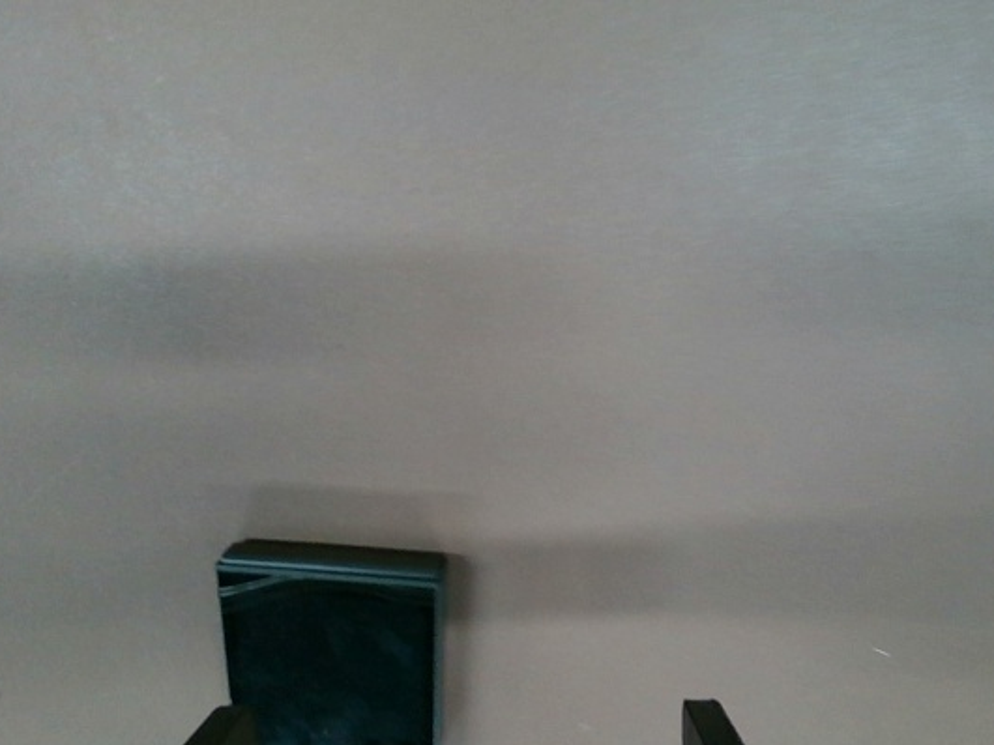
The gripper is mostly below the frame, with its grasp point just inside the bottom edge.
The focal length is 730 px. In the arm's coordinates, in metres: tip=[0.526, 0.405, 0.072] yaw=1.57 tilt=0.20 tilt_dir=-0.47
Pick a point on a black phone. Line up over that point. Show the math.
Black phone: at (332, 628)
Where the gripper would land: (501, 570)
Offset right in the image ≈ -0.051 m
Offset up in the image ≈ -0.012 m
Image right, in the arm's axes = (cos(yaw), sin(yaw)) = (cos(1.57), sin(1.57)) = (0.001, 1.000)
Image up, in the arm's axes = (-sin(yaw), cos(yaw)) = (-1.000, 0.001)
Move = offset right · image right + offset up · image up = -0.051 · (0.001, 1.000) + (-0.012) · (-1.000, 0.001) = (0.012, -0.051) m
Target = tip + move = (0.526, 0.405) + (0.012, -0.051) = (0.538, 0.354) m
Distance to move = √(0.012² + (-0.051)²) = 0.052 m
Lined up already (within 0.02 m)? 0.052 ≥ 0.02, so no
